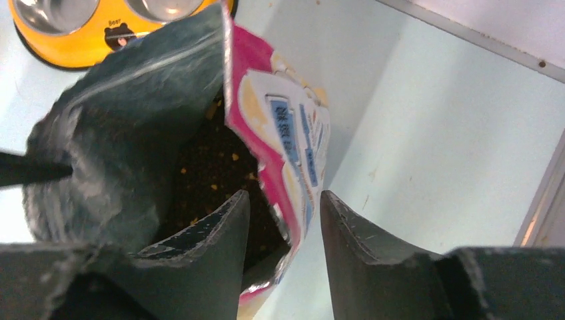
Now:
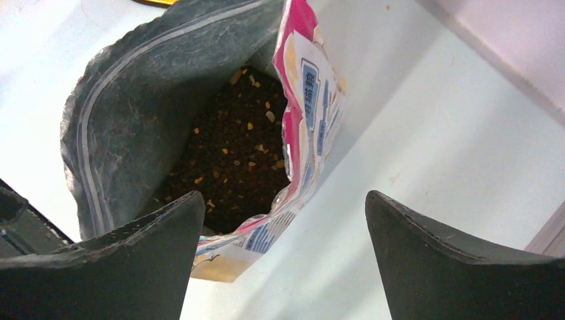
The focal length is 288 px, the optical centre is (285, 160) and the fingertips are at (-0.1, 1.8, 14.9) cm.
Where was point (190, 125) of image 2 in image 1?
[173, 166]
